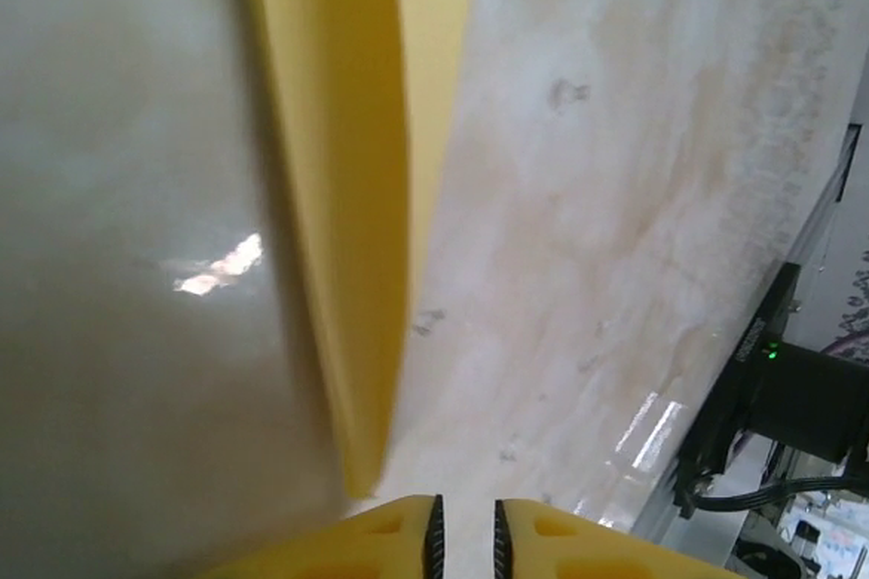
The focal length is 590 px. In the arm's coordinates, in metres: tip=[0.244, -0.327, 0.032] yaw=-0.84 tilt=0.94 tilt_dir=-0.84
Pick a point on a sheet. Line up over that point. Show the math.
Sheet: pixel (358, 218)
Going straight down, the gripper lands at: (392, 481)
Gap right in the image ~ -0.007 m
Gap up in the image ~ 0.051 m
Image right, in the arm's axes = (cos(yaw), sin(yaw)) = (cos(-0.84), sin(-0.84)) = (0.667, -0.745)
Image up, in the arm's axes = (-sin(yaw), cos(yaw)) = (0.745, 0.667)
Move = gap right * image right + gap up * image up = -0.007 * (0.667, -0.745) + 0.051 * (0.745, 0.667) = (0.033, 0.039) m
New position = tip + move = (0.244, -0.327) + (0.033, 0.039) = (0.277, -0.288) m
Distance to move = sqrt(0.033**2 + 0.039**2) = 0.051 m
Already lined up (within 0.02 m)? 0.051 >= 0.02, so no
